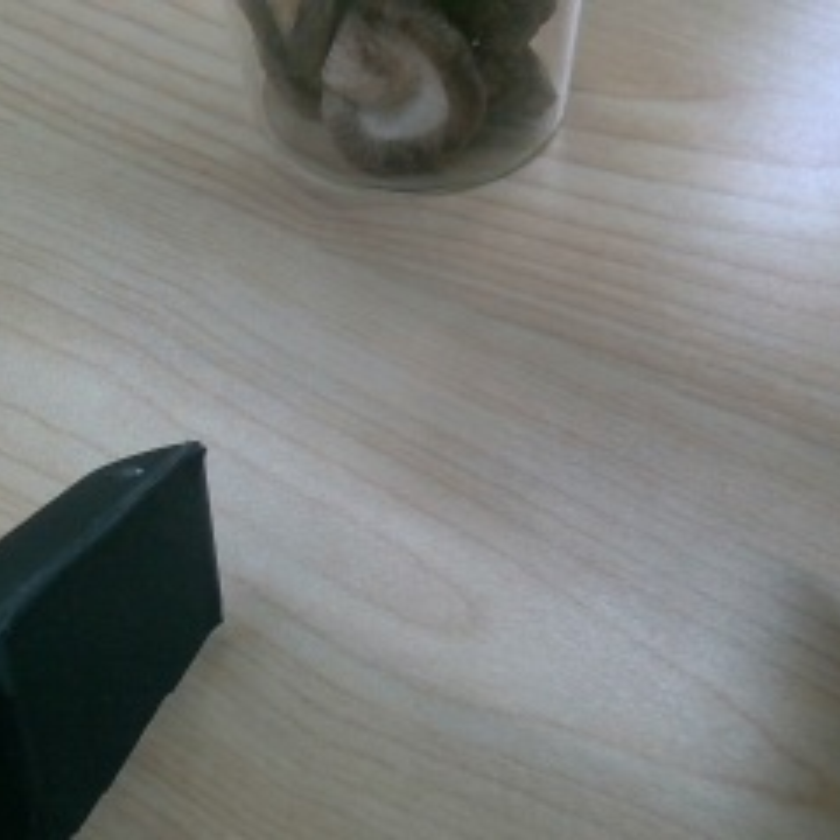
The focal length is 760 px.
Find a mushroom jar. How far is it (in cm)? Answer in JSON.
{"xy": [411, 89], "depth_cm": 12.8}
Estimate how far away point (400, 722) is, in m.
0.095
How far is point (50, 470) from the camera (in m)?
0.109
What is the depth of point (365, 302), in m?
0.129
